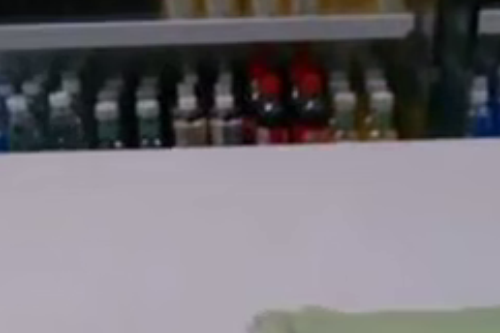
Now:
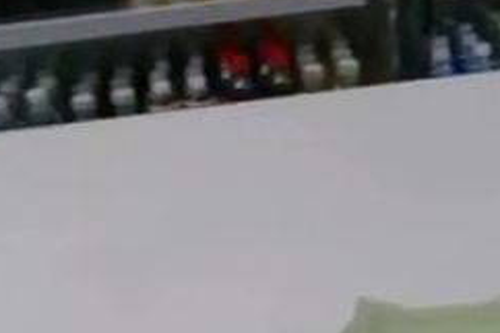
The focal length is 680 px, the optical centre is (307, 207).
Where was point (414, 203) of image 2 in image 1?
[472, 289]
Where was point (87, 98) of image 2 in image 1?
[110, 106]
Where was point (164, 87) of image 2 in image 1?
[190, 103]
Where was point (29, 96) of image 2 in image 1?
[52, 99]
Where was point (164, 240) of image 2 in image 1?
[184, 307]
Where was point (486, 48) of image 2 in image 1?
out of view
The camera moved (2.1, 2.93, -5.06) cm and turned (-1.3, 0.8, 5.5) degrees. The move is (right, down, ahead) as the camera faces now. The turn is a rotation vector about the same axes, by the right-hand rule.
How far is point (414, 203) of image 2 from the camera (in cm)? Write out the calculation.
Same point in image 1: (472, 289)
Lens distortion: small
Corrected for the turn = (472, 289) rotated by (1.3, -0.8, -5.5) degrees = (468, 258)
Disparity in y = 258 - 203 = 55 px
Pixels from centre = 258 - 207 = 51 px
Depth = (focal length * move down - pixels from centre * move ahead) / disparity = (680 * 2.93 - 51 * (-5.06)) / 55 = (1992.4 - (-258.06)) / 55 = 2250.46 / 55 = 40.9 cm
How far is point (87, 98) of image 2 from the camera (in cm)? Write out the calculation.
Same point in image 1: (110, 106)
Lens distortion: small
Corrected for the turn = (110, 106) rotated by (1.3, -0.8, -5.5) degrees = (89, 110)
Disparity in y = 110 - 98 = 12 px
Pixels from centre = 110 - 207 = -97 px
Depth = (focal length * move down - pixels from centre * move ahead) / disparity = (680 * 2.93 - (-97) * (-5.06)) / 12 = (1992.4 - 490.82) / 12 = 1501.58 / 12 = 125.1 cm
